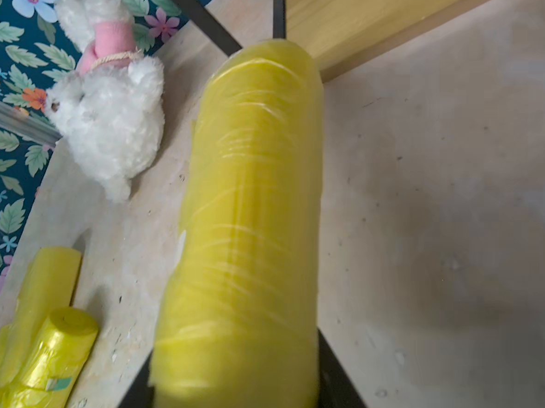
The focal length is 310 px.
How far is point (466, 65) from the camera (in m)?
0.158
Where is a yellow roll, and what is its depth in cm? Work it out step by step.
Position in the image: (34, 398)
Opposite edges: (19, 374), (68, 396)
Size in pixels = sqrt((68 - 19)^2 + (396 - 374)^2) = 54 px
True size ≈ 4.6 cm
Distance = focal length * true size / size in pixels = 310 * 4.6 / 54 = 26.4 cm
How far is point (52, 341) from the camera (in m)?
0.268
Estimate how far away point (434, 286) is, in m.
0.133
